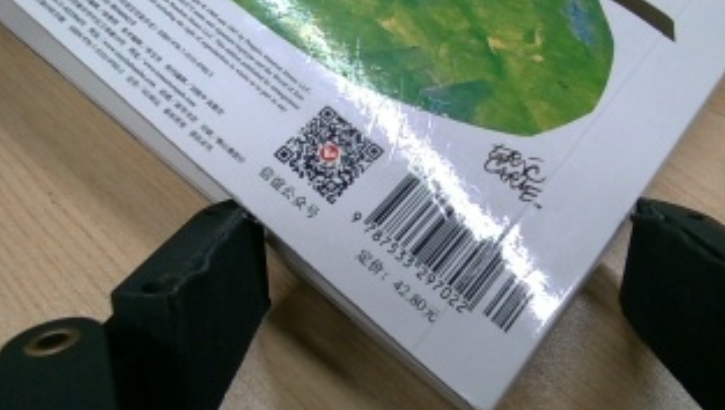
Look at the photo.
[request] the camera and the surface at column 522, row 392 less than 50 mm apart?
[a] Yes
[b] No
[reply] b
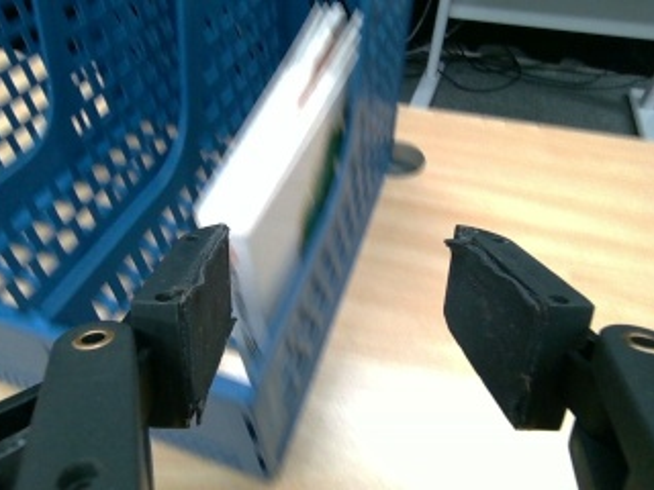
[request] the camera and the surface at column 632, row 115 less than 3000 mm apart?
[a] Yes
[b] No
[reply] a
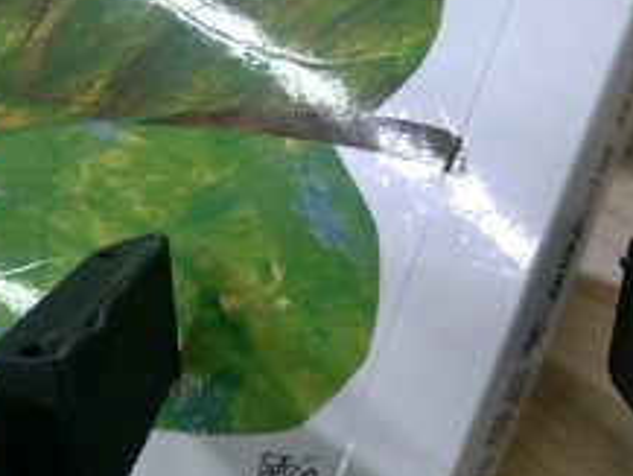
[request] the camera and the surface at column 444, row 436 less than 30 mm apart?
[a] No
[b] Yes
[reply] a
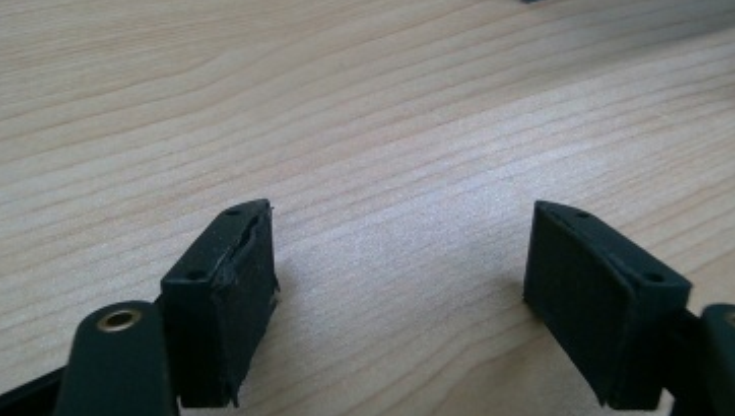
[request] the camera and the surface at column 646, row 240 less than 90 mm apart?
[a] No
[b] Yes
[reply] a
